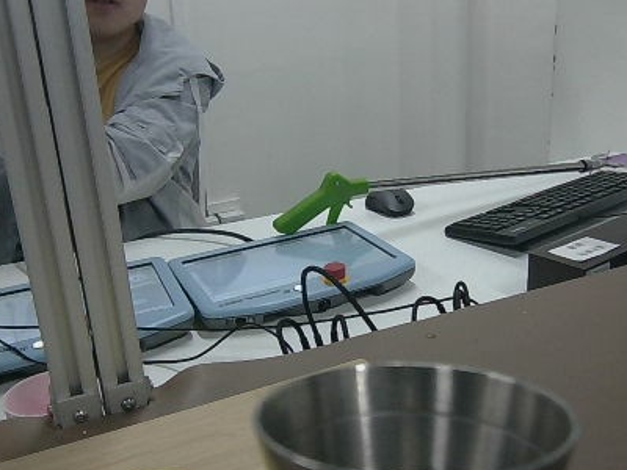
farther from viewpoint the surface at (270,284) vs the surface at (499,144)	the surface at (499,144)
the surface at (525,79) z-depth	2298 millimeters
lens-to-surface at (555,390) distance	527 millimeters
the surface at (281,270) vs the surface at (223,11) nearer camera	the surface at (281,270)
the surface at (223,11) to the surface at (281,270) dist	1698 millimeters
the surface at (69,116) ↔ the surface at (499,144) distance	2150 millimeters
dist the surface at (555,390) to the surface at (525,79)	1935 millimeters
